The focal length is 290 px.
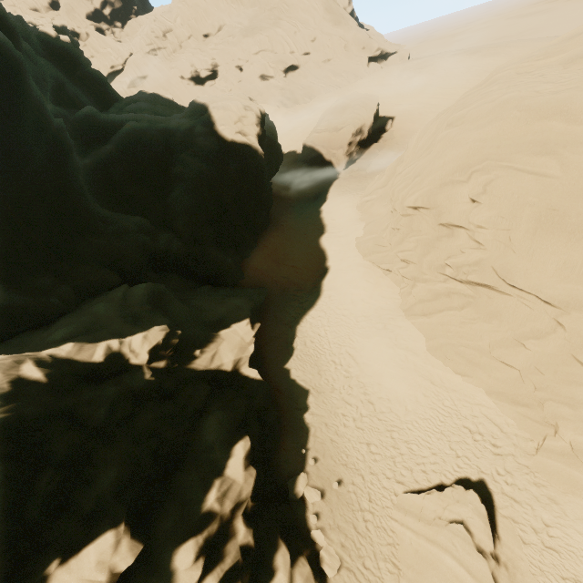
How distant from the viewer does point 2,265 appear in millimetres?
15844

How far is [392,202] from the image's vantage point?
1766 cm

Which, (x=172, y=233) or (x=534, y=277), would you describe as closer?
(x=534, y=277)

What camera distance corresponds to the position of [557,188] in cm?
1024

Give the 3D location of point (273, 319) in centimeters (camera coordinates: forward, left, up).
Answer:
(2152, 131, -205)

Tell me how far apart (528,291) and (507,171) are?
4.73 m

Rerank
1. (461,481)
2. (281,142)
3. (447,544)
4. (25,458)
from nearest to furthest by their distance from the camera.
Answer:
1. (25,458)
2. (447,544)
3. (461,481)
4. (281,142)

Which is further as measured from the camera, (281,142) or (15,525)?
(281,142)

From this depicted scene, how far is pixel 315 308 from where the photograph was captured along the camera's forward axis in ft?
71.7

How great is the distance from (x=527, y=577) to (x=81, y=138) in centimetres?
3827

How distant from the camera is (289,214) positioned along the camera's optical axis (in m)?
30.1

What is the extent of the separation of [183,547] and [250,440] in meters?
4.16

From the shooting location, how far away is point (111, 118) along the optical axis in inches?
1031

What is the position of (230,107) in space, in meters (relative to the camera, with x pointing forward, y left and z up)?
(25.28, 5.25, 15.92)

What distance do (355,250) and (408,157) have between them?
292 inches

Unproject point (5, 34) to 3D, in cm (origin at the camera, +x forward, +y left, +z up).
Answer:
(2062, 2021, 1821)

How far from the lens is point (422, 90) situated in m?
39.5

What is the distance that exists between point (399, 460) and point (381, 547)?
3.35 meters

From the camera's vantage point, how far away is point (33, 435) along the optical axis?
8.60m

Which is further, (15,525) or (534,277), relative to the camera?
(534,277)

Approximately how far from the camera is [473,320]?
14.4 m

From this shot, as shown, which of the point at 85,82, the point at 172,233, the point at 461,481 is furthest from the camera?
the point at 85,82

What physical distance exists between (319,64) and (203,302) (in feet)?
176
